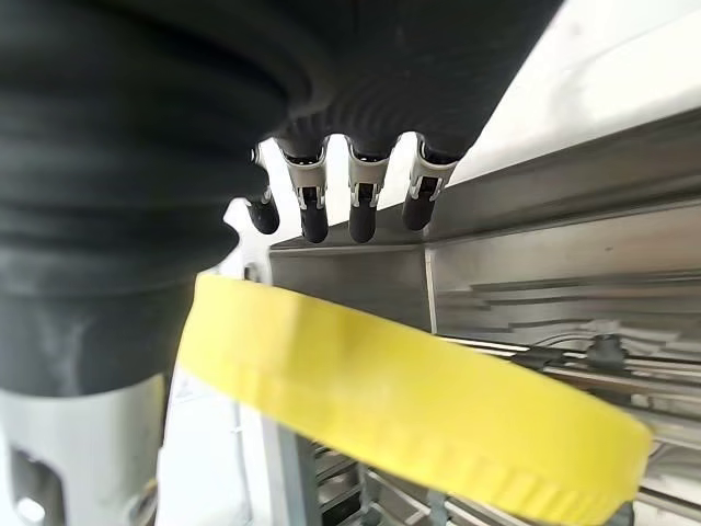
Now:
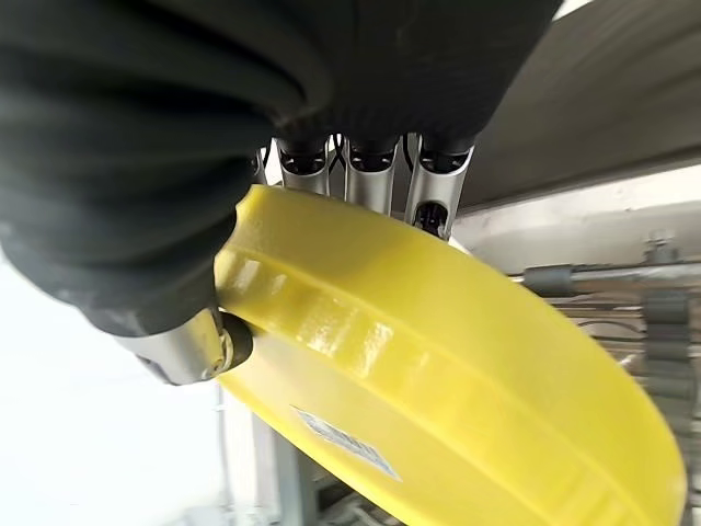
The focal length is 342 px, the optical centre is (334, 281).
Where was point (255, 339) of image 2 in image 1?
hidden
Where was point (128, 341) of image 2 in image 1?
on the gripper
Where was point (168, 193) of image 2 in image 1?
on the gripper
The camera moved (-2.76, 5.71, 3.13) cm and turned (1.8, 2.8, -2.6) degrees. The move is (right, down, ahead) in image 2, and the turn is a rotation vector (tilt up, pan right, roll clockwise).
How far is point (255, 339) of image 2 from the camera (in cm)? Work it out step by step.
Same point in image 1: hidden, so can't triangulate
Depth by eye: about 12.8 cm
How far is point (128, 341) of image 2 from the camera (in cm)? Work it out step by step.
Same point in image 1: it moves with the camera, so can't triangulate
Depth by eye: about 7.1 cm
